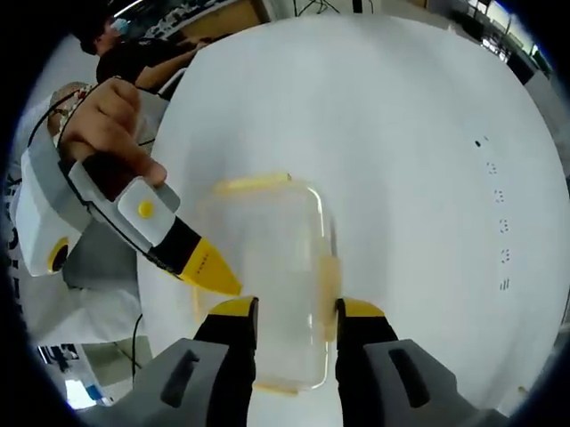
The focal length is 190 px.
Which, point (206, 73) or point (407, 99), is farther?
point (206, 73)

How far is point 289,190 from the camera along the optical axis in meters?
0.211

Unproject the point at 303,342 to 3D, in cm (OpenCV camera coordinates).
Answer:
(1.3, 14.1, 17.6)

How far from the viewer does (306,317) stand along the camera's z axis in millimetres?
182

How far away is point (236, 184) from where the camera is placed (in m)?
0.227

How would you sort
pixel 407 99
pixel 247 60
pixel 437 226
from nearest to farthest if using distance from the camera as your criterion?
1. pixel 437 226
2. pixel 407 99
3. pixel 247 60

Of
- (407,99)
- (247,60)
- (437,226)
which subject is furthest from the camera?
(247,60)

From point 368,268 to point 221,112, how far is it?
0.312m

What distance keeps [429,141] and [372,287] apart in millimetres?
194

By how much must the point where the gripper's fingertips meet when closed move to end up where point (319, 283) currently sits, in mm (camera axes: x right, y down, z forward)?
(17, 14, 58)

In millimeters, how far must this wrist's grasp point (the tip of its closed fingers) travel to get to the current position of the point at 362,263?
80

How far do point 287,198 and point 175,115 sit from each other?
1.063ft

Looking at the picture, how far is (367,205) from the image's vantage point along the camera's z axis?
0.189 metres

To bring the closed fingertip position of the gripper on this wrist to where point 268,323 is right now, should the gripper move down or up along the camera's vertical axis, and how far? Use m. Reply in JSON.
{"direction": "down", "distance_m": 0.066}

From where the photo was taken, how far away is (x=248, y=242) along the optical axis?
211 millimetres

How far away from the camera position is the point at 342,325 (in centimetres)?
8.0

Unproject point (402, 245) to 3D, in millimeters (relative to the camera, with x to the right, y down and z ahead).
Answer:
(115, 31, 172)

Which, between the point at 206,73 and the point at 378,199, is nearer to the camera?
the point at 378,199

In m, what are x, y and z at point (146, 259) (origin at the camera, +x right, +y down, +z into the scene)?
(-0.252, 0.074, 0.250)

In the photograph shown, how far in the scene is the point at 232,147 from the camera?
24.2 centimetres

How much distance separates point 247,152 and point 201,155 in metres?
0.082

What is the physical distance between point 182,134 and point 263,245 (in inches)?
10.17

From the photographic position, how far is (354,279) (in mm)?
178

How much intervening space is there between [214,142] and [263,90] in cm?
11.7

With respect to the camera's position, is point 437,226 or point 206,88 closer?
point 437,226

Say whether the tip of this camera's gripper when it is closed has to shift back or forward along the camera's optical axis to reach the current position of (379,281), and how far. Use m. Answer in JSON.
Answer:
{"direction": "forward", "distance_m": 0.044}

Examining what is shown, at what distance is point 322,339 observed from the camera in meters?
0.173
